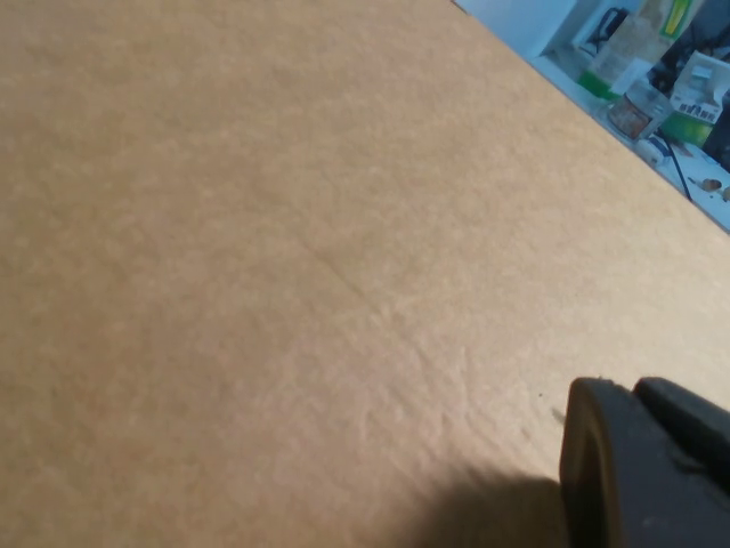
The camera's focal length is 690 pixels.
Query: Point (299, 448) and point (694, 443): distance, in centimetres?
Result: 5.7 cm
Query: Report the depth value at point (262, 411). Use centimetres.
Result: 11.1 cm from the camera.
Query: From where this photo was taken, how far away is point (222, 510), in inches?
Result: Roughly 3.9 in from the viewpoint.
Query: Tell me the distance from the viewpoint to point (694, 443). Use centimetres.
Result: I'd say 9.4 cm.
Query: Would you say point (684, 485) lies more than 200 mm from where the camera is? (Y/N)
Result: N
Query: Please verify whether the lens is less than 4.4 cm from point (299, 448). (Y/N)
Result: N
